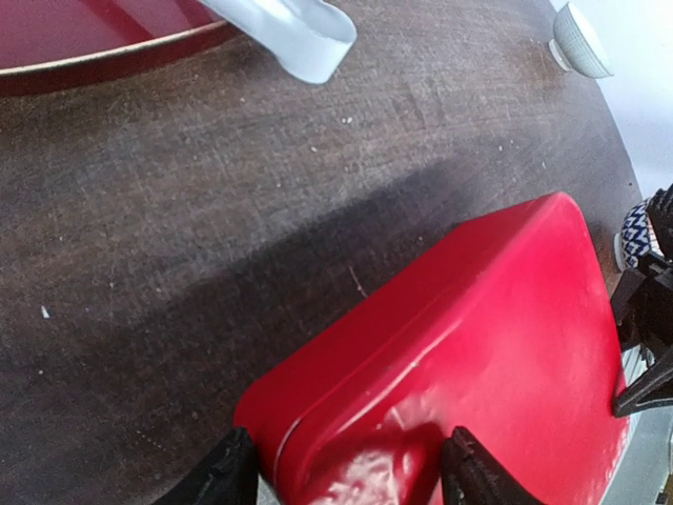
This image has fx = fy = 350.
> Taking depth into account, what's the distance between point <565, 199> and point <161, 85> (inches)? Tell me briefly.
The straight-line distance between point <565, 199> and point <161, 85> is 7.5 inches.
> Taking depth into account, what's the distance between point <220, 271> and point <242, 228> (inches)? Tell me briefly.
The straight-line distance between point <220, 271> and point <242, 228> is 0.8 inches.
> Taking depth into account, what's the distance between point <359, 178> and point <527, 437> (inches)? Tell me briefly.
The straight-line distance between point <359, 178> and point <527, 437> is 5.3 inches.
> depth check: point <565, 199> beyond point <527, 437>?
yes
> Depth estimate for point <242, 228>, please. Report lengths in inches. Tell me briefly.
From the lens, point <242, 228> is about 5.4 inches away.
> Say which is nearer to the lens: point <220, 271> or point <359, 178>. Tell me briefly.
Between point <220, 271> and point <359, 178>, the one closer to the camera is point <220, 271>.
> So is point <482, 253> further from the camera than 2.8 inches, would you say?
yes
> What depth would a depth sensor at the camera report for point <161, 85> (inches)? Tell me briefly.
In camera coordinates, point <161, 85> has a depth of 4.9 inches.
